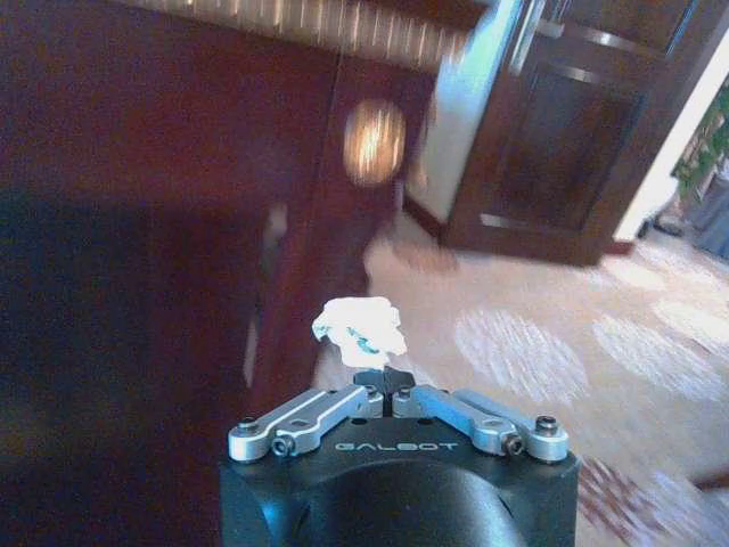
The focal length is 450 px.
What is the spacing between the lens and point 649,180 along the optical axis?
2.22 m

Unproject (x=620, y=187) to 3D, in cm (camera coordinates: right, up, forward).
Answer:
(116.9, 40.1, 198.1)

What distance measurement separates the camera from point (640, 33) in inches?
64.86

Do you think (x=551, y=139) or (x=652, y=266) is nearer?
(x=551, y=139)

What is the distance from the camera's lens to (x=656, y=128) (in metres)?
1.86

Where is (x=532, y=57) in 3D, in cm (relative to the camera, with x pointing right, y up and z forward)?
(63.9, 81.0, 163.1)

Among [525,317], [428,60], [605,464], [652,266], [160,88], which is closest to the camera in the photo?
[160,88]

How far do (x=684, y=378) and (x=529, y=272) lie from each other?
0.70 metres

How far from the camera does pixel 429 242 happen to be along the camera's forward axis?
80.57 inches

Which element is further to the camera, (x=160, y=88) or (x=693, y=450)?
(x=693, y=450)

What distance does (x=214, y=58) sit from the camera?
0.23 m

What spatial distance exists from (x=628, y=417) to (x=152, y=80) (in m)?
1.44

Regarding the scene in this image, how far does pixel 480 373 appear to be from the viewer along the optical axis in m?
1.29

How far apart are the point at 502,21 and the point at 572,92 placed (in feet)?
1.26

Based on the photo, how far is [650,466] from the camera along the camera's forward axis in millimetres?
1109

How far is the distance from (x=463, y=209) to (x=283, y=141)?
1.74m

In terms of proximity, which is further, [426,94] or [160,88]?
[426,94]

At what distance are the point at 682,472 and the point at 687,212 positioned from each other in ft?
9.60

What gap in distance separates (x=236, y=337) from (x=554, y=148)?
1.57 meters

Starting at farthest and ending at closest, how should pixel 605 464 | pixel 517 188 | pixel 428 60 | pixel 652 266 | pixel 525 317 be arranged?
pixel 652 266, pixel 517 188, pixel 525 317, pixel 605 464, pixel 428 60

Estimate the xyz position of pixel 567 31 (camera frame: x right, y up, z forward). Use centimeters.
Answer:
(75.6, 89.1, 160.0)

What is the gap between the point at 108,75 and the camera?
0.23 metres

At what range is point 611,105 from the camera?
176.9cm
